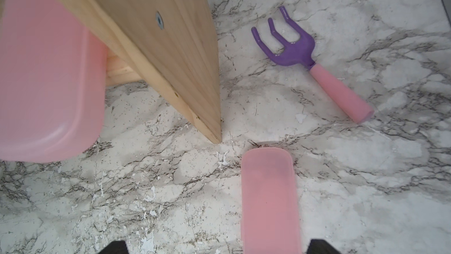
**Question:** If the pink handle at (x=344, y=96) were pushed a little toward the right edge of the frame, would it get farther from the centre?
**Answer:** yes

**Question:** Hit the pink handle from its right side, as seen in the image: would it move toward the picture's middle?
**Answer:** yes

